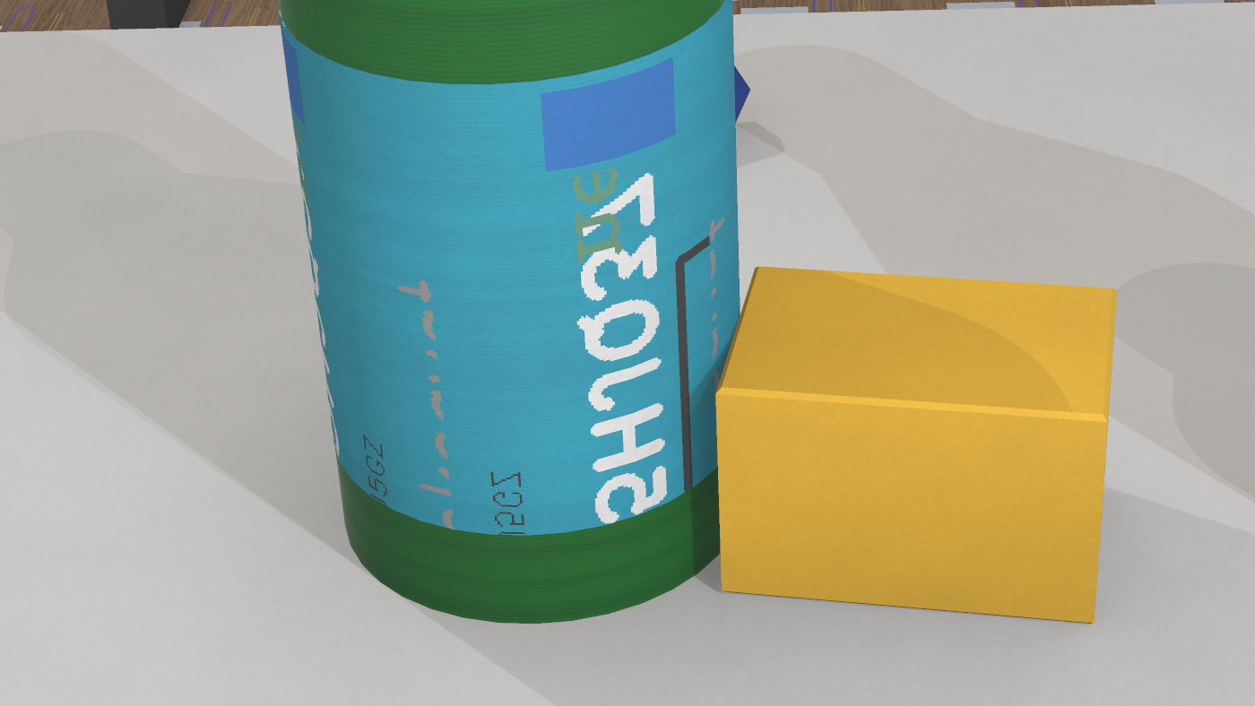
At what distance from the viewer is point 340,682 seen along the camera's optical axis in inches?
13.19

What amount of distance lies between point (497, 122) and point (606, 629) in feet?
0.25

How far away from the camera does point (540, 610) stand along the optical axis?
34.3cm

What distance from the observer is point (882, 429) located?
1.075ft

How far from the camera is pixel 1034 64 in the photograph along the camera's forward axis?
1.592ft

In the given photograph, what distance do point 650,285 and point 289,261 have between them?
0.415 ft

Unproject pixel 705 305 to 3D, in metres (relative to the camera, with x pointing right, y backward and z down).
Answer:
(0.010, -0.332, -0.006)

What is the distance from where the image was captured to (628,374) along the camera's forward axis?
327 mm

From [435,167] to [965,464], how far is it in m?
0.08

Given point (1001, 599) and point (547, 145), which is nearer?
point (547, 145)

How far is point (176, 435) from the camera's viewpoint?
0.39 m

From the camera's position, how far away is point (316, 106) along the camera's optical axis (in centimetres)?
31.5

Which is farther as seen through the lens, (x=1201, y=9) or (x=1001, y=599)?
(x=1201, y=9)

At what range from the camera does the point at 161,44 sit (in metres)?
0.51

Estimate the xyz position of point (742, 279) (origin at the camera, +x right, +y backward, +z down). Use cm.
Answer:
(1.9, -42.0, -1.2)

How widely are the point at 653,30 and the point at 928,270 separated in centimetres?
12.7

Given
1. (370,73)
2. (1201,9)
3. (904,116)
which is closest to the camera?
(370,73)

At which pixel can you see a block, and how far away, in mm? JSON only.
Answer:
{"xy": [916, 442], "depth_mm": 328}
